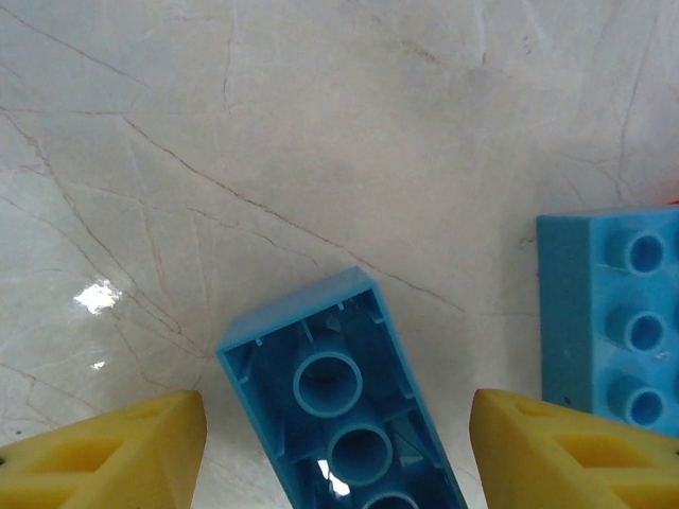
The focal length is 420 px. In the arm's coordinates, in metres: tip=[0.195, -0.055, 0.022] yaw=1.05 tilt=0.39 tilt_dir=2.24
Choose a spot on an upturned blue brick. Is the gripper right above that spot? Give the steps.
Upturned blue brick: pixel (350, 445)
Spot straight below the gripper: (336, 413)
Offset right in the picture ≈ 0.001 m
Offset up in the picture ≈ -0.004 m
Picture right, in the arm's axes = (cos(yaw), sin(yaw)) = (cos(1.05), sin(1.05)) = (0.498, 0.867)
Picture up, in the arm's axes = (-sin(yaw), cos(yaw)) = (-0.867, 0.498)
Move = offset right · picture right + offset up · picture up = 0.001 · (0.498, 0.867) + (-0.004) · (-0.867, 0.498) = (0.004, -0.001) m
Goal = tip + move = (0.195, -0.055) + (0.004, -0.001) = (0.199, -0.056) m
Distance to move = √(0.004² + (-0.001)²) = 0.004 m
Lined up (within 0.02 m)? 0.004 < 0.02, so yes
